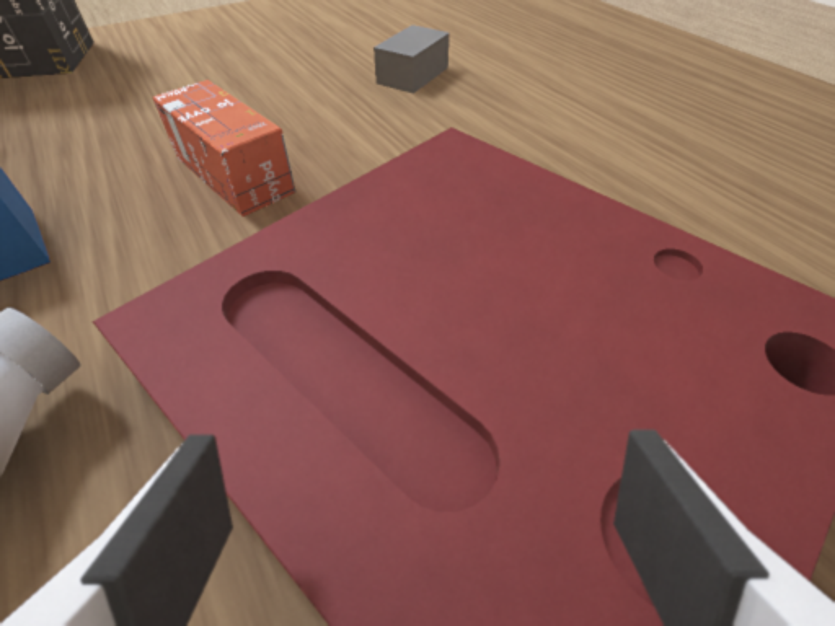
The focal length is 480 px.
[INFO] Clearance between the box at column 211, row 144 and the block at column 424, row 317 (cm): 5.4 cm
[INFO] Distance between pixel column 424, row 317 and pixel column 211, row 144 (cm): 15.1 cm
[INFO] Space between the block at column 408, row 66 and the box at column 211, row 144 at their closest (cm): 12.7 cm
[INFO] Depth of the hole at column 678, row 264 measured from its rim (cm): 0.3 cm
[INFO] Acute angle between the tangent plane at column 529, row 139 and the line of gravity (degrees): 90 degrees
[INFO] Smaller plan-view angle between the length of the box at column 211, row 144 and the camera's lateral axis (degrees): 47 degrees
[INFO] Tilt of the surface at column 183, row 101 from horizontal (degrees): 0 degrees
